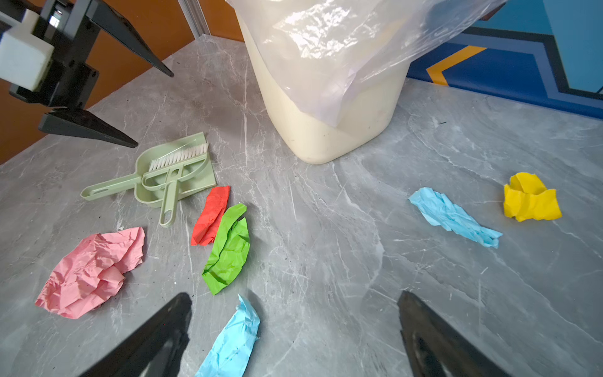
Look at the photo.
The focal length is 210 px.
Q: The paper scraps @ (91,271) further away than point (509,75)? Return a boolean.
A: False
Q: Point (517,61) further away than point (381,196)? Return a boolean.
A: True
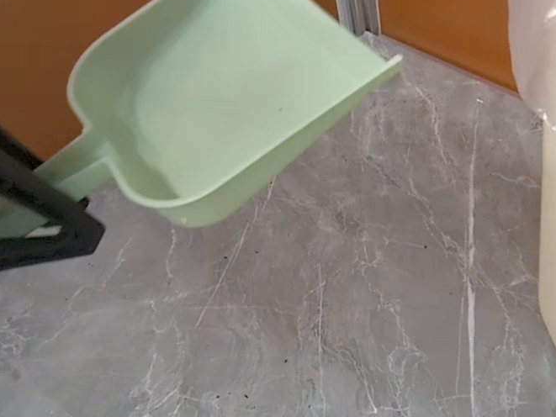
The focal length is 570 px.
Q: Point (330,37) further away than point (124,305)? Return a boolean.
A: False
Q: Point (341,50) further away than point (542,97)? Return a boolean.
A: True
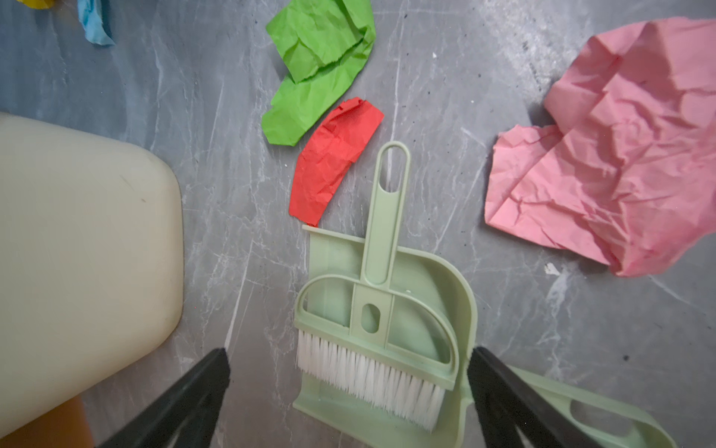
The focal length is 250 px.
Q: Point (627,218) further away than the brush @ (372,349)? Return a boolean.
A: False
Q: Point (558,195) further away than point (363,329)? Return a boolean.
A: False
